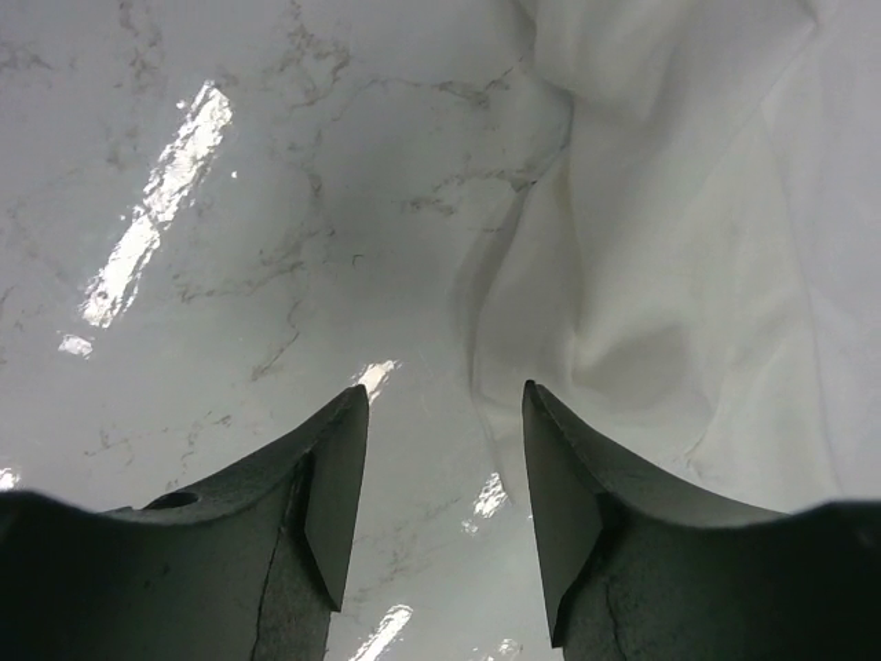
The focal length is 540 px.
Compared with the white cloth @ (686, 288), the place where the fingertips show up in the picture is lower.
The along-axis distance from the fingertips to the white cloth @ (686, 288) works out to 54mm.
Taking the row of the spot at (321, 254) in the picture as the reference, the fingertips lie below it.
